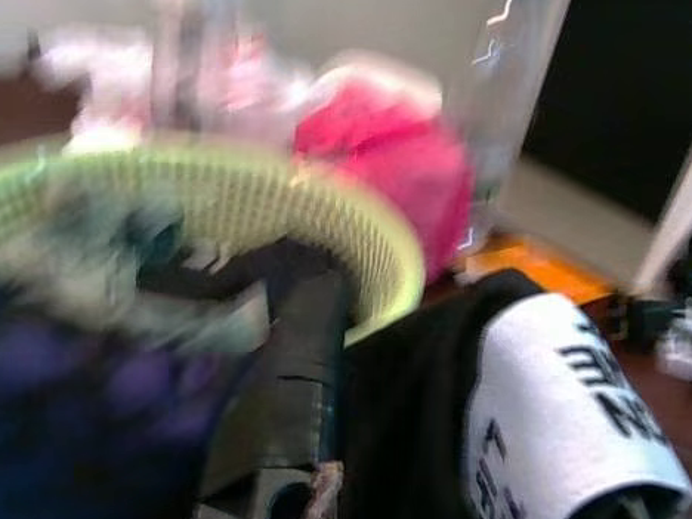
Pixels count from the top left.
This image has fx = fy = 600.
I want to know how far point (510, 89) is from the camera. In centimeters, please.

47 cm

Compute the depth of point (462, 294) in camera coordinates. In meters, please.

0.11 m

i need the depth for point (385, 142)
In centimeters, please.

45 cm

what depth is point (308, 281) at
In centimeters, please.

11 cm

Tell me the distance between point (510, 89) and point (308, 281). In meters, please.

0.41 m

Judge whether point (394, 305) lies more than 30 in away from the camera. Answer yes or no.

No

